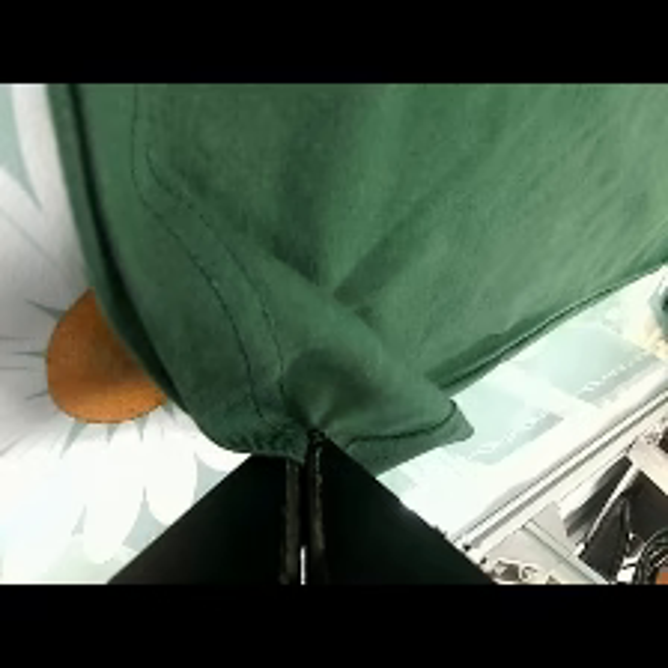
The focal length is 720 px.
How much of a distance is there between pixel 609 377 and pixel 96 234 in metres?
0.374

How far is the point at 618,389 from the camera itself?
17.88 inches

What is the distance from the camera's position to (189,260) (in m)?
0.126

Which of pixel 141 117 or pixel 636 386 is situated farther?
pixel 636 386

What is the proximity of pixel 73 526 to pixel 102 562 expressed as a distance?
19 mm

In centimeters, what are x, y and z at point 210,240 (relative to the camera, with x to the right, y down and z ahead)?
(-1.8, -1.9, 12.8)

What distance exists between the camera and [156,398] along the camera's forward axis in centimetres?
14.9

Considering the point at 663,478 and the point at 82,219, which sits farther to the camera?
the point at 663,478

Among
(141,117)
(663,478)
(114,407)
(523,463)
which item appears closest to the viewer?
(141,117)

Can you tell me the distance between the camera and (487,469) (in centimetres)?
35.8

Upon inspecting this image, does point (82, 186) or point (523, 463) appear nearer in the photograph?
point (82, 186)

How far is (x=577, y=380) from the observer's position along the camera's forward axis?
0.376 metres

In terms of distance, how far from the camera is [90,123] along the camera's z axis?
103mm

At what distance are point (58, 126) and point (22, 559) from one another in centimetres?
9.4

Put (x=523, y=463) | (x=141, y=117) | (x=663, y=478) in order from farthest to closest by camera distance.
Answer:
(x=663, y=478) → (x=523, y=463) → (x=141, y=117)

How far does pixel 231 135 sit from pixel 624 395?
426 millimetres

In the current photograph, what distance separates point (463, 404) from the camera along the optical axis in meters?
0.285

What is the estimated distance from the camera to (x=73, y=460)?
145 millimetres

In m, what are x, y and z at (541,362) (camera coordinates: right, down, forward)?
(0.103, 0.008, 0.321)

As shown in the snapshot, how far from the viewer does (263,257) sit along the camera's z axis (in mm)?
138

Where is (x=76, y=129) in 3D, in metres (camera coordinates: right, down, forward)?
(-0.034, -0.031, 0.103)

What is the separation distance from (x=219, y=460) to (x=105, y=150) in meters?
0.094
